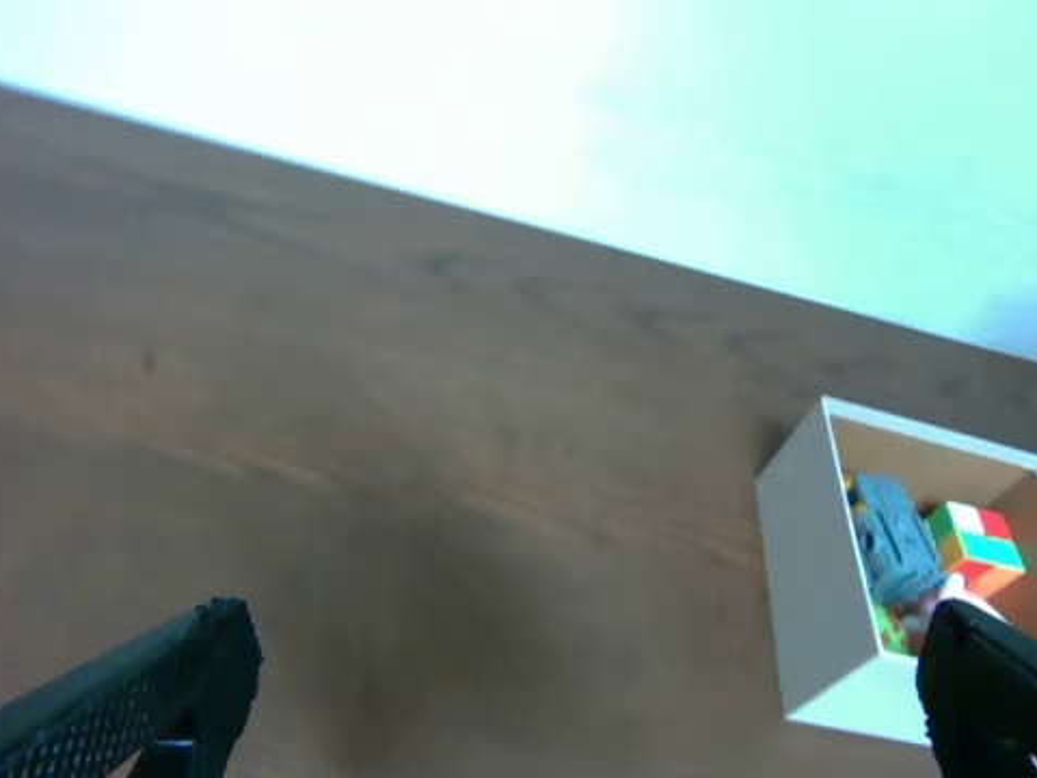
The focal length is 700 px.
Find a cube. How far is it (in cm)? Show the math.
Location: (977, 552)
Endpoints: (959, 504), (994, 593)
Span in the image = sqrt((994 - 959)**2 + (593 - 504)**2) = 96 px
Physical span ~ 6.7 cm
Distance = focal length * physical span / span in the image = 700 * 6.7 / 96 = 48.9 cm
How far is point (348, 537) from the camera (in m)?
0.428
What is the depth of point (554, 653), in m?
0.414
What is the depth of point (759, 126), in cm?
60.4
